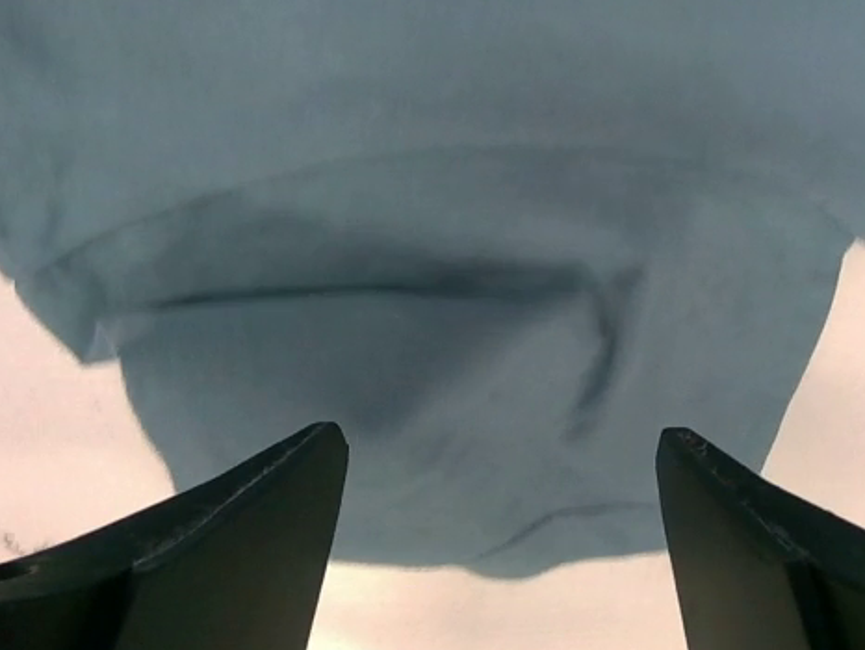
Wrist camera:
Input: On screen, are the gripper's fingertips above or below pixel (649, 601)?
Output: above
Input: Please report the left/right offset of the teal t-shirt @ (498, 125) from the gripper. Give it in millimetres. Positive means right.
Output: -2
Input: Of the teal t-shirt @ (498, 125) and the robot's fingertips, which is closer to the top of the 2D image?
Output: the teal t-shirt @ (498, 125)
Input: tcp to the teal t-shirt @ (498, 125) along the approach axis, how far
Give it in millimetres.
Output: 78
